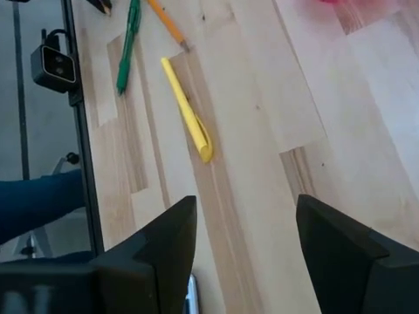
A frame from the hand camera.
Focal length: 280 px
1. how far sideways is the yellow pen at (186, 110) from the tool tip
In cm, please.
Left: 4 cm.
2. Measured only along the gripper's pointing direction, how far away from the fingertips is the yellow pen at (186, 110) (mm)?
202 mm.
